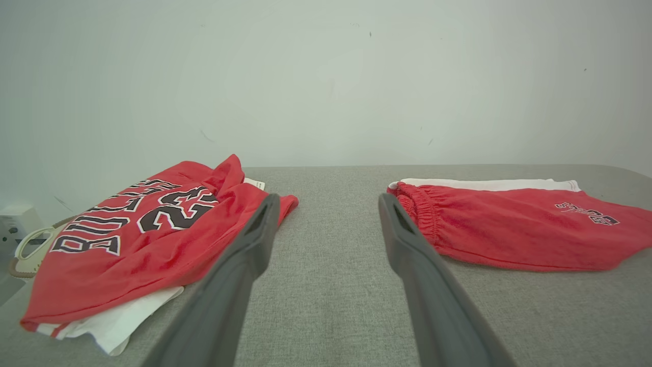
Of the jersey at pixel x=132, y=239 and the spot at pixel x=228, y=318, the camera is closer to the spot at pixel x=228, y=318.
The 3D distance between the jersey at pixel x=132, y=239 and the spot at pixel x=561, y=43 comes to 86.7 cm.
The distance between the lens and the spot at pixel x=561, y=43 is 54.4 cm.
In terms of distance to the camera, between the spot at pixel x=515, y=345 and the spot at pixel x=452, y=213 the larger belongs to the spot at pixel x=452, y=213.
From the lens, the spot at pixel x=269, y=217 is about 9.0 cm away.
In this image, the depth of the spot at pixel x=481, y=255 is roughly 22.7 cm.
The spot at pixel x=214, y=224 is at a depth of 25.2 cm.
